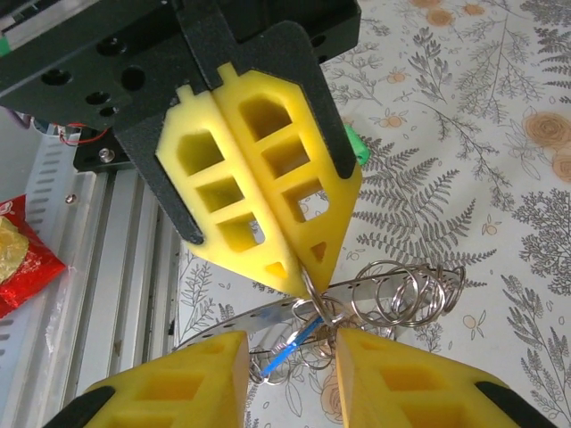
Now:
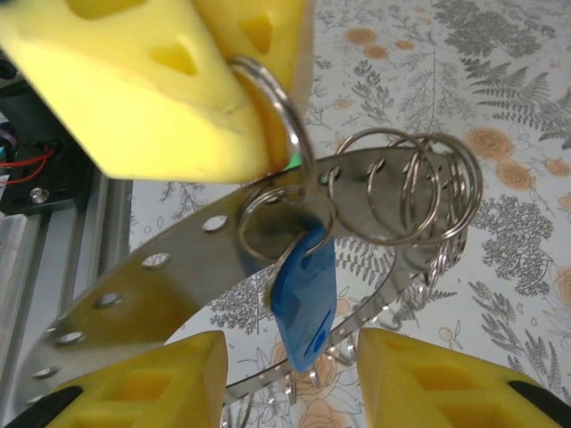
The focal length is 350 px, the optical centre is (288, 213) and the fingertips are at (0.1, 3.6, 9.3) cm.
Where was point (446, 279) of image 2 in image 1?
[478, 269]
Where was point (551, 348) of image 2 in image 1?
out of view
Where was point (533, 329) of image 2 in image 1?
[558, 327]
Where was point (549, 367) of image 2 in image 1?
[567, 364]
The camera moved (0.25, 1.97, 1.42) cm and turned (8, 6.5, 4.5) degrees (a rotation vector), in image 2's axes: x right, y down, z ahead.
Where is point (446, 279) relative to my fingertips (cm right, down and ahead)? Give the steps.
Match in image 1: (478, 269)
Lens distortion: small
Corrected for the turn = (478, 269) rotated by (-8, -6.5, -4.5) degrees = (439, 303)
Shift in y = 303 - 279 = 24 px
Pixels from centre = 303 - 213 = 90 px
Depth = (focal length * move down - pixels from centre * move ahead) / shift = (350 * 1.97 - 90 * 1.42) / 24 = (689.5 - 127.8) / 24 = 561.7 / 24 = 23.4 cm
Right of the camera = (x - centre x) * depth / focal length = (446 - 288) * 23.4 / 350 = 10.6 cm
Down from the camera = (y - centre y) * depth / focal length = (279 - 213) * 23.4 / 350 = 4.4 cm
From the fingertips = (right, down, depth) - fingertips = (10.6, 4.4, 23.4) - (0.1, 3.6, 9.3) = (10.5, 0.8, 14.1) cm
Between the fingers? no
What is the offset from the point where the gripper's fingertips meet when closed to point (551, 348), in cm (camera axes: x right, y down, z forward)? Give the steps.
Match in image 1: out of view, so can't triangulate
Depth ≈ 21.1 cm
Right of the camera ≈ 16.2 cm
Down from the camera ≈ 8.2 cm
From the fingertips = (right, down, depth) - fingertips = (16.2, 8.2, 21.1) - (0.1, 3.6, 9.3) = (16.1, 4.6, 11.8) cm
Between the fingers? no
